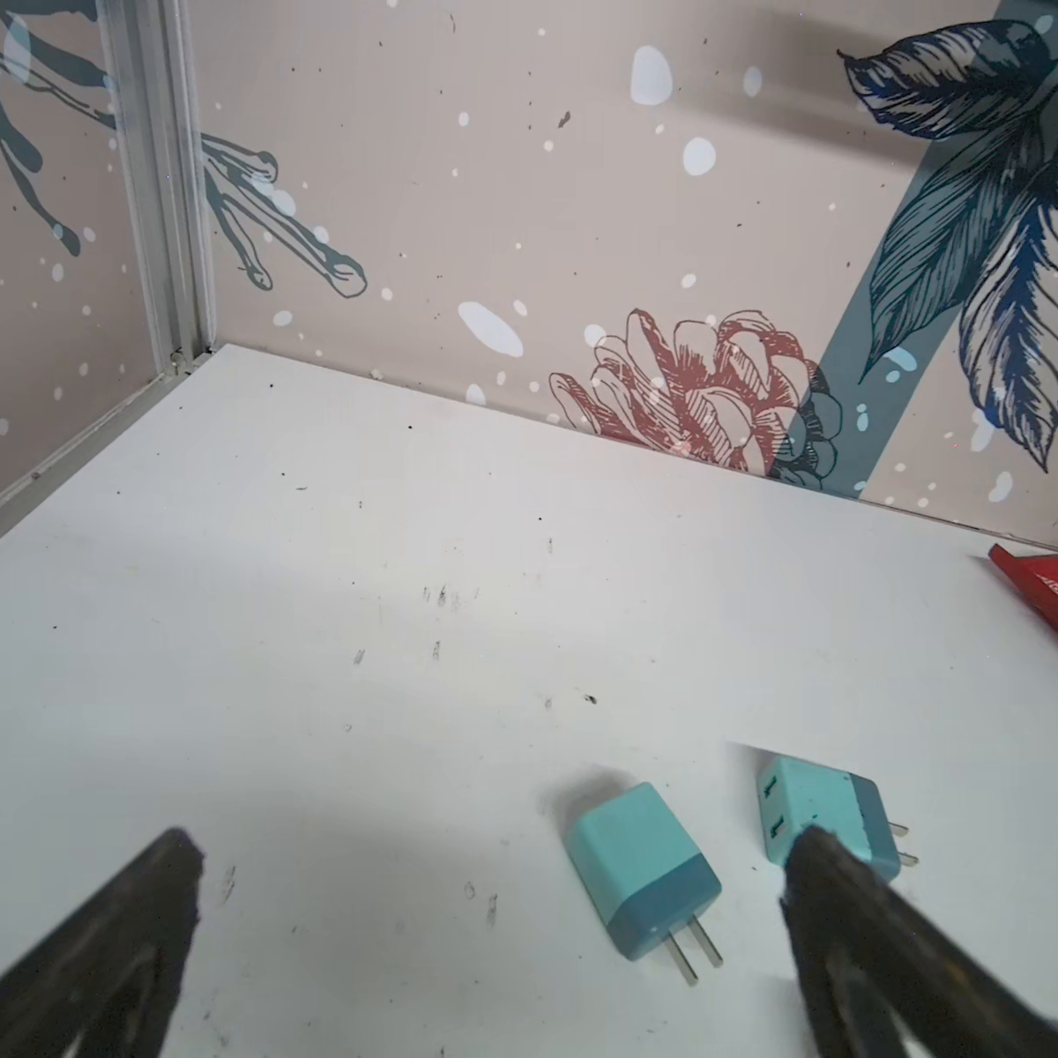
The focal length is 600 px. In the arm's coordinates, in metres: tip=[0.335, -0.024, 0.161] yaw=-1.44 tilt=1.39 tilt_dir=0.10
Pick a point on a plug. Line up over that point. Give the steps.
Plug: pixel (643, 878)
Spot straight below the gripper: below the image
Gap right in the image ≈ 0.085 m
Gap up in the image ≈ 0.055 m
Image right, in the arm's axes = (cos(yaw), sin(yaw)) = (cos(-1.44), sin(-1.44)) = (0.130, -0.991)
Image up, in the arm's axes = (-sin(yaw), cos(yaw)) = (0.991, 0.130)
Move = gap right * image right + gap up * image up = 0.085 * (0.130, -0.991) + 0.055 * (0.991, 0.130) = (0.066, -0.077) m
New position = tip + move = (0.335, -0.024) + (0.066, -0.077) = (0.401, -0.101) m
Distance to move = sqrt(0.066^2 + (-0.077)^2) = 0.101 m
Lined up before moving (within 0.02 m)? 0.101 >= 0.02, so no
